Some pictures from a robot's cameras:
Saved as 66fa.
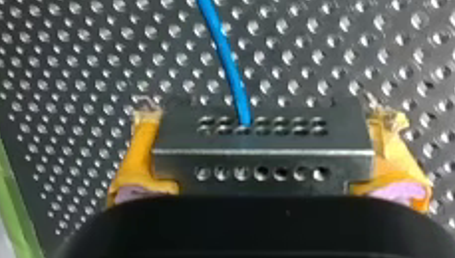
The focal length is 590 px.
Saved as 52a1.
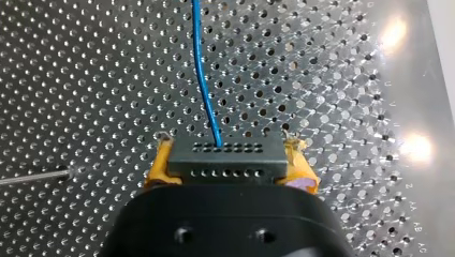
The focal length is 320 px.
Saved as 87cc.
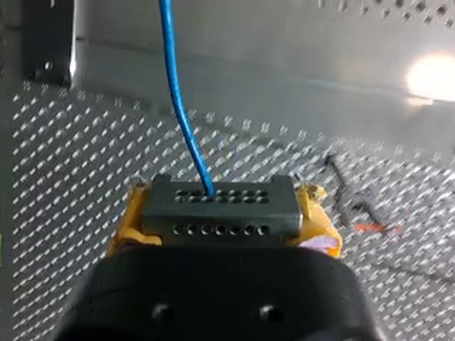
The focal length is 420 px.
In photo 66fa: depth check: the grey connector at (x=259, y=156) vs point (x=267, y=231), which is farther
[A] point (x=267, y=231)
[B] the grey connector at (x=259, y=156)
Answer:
[B]
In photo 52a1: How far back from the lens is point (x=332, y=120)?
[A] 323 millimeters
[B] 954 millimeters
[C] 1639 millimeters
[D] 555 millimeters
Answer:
[A]
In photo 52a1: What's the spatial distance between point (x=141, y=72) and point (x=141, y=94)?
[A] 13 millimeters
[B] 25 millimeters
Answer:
[B]
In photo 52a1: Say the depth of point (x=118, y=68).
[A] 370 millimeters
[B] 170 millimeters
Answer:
[A]
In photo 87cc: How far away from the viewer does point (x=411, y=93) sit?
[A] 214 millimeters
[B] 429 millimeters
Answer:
[B]
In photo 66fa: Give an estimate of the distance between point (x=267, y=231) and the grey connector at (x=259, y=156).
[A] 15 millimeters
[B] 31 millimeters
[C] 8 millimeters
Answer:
[B]
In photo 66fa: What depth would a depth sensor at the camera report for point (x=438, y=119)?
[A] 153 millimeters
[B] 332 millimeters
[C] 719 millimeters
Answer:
[B]
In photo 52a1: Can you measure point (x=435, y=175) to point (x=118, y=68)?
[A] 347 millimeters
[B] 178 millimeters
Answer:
[A]
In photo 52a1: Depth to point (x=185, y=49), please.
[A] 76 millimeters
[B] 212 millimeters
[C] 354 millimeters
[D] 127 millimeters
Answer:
[C]
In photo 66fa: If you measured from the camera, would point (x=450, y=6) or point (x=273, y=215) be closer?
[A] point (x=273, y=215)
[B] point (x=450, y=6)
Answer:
[A]
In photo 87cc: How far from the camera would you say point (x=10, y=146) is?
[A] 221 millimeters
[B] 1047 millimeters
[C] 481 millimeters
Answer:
[C]
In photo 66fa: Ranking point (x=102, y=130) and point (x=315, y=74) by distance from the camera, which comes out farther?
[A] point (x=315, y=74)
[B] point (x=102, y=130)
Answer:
[B]
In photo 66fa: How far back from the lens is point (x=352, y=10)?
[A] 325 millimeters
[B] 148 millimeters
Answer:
[A]
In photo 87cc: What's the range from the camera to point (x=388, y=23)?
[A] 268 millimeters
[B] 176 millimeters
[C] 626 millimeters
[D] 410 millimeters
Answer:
[D]
